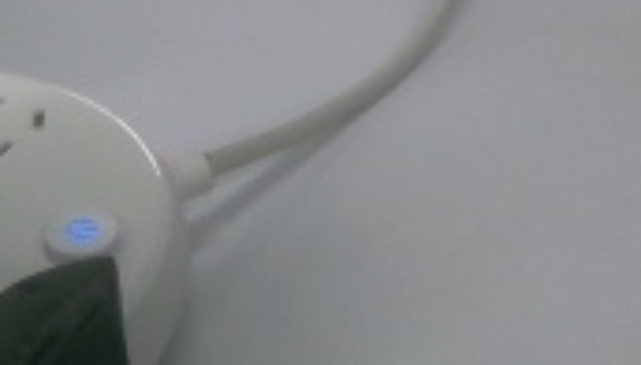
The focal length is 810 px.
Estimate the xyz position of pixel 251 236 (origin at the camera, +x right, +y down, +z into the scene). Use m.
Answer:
(-0.018, 0.015, 0.218)

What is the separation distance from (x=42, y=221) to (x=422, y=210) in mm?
105

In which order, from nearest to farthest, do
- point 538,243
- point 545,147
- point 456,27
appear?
point 538,243, point 545,147, point 456,27

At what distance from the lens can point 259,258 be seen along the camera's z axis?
21.1 cm

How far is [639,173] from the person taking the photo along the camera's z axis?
0.256 meters

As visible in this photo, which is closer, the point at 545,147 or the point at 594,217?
the point at 594,217

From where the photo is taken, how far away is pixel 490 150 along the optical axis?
0.844ft

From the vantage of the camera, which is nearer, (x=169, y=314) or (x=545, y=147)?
(x=169, y=314)

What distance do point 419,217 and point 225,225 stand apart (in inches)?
2.15

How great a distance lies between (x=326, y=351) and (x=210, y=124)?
0.310 feet

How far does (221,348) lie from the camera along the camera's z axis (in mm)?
188

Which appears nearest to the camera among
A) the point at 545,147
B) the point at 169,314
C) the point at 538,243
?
the point at 169,314

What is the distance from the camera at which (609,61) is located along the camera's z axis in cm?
30.9

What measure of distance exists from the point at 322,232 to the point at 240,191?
0.090ft

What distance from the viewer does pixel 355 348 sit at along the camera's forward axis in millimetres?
191

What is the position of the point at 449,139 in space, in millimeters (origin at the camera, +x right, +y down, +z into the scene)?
(42, -13, 260)

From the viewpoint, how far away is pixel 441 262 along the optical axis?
0.710 feet

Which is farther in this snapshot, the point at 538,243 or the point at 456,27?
the point at 456,27

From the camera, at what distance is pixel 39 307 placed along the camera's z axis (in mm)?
78

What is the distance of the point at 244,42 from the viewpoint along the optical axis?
11.52 inches

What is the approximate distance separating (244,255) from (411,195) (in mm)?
55

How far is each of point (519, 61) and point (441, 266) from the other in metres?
0.118

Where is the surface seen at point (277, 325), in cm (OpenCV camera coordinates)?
(-1.0, 3.5, 19.4)
